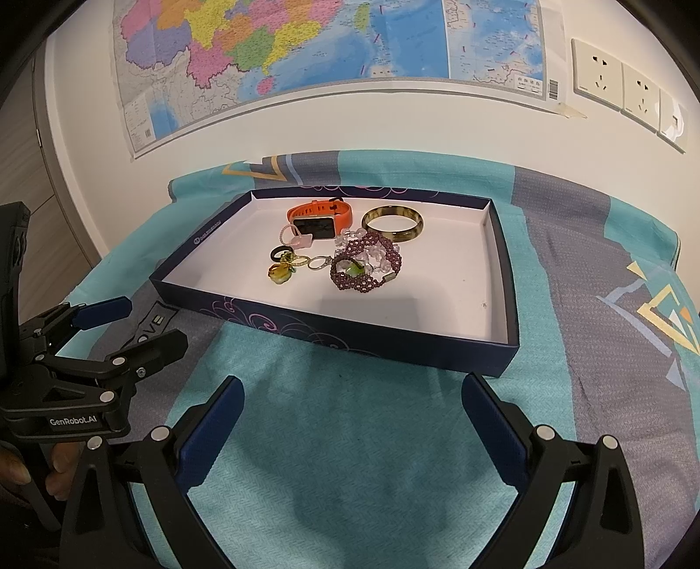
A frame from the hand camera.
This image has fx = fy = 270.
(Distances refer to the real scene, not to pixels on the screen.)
The Euclidean distance from the point at (x=251, y=312) to the point at (x=151, y=300) measures 155mm.
The distance separating the point at (x=271, y=464) and the point at (x=339, y=445) is roughly 38mm.
The depth of the point at (x=151, y=300) exceeds that of the point at (x=251, y=312) by 56mm.
The 3D distance between the point at (x=349, y=171) and the point at (x=334, y=96) comes to 123mm.
Weighing the point at (x=349, y=171) against the point at (x=339, y=445) for camera distance, the nearer is the point at (x=339, y=445).
From the viewpoint of this photo, the point at (x=334, y=96) is 302mm away.
